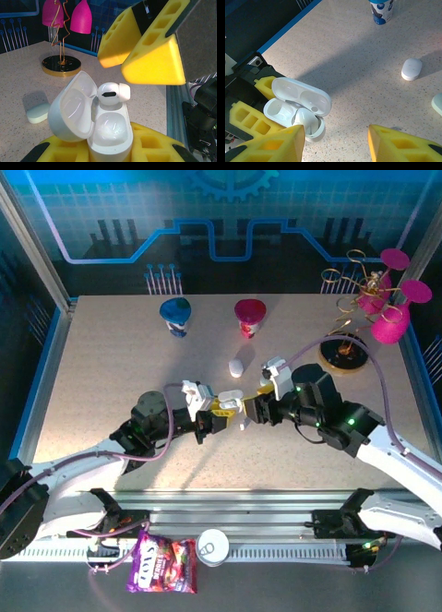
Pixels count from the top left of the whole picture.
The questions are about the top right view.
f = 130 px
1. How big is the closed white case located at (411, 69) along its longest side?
6.0 cm
